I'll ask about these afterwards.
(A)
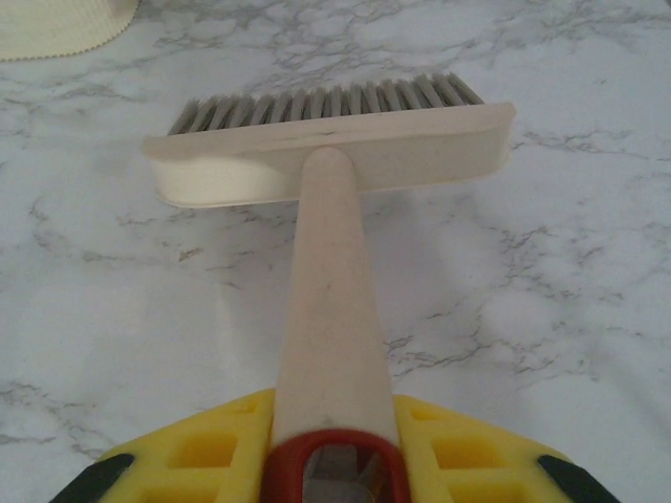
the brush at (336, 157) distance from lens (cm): 15.2
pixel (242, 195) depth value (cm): 17.1
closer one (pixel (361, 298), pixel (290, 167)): pixel (361, 298)
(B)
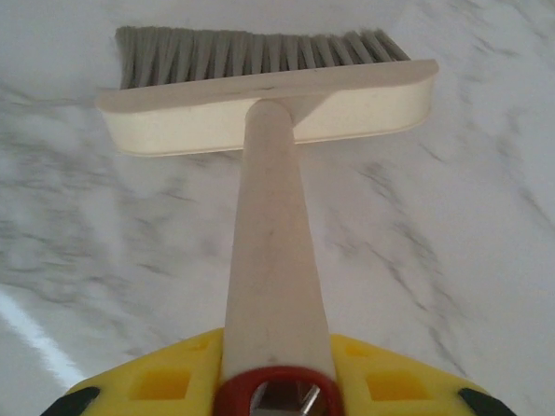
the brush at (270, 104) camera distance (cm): 15.4
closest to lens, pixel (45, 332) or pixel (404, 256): pixel (45, 332)
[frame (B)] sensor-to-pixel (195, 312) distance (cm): 18.4
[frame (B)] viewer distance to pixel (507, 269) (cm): 20.9
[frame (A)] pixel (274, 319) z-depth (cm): 22.7
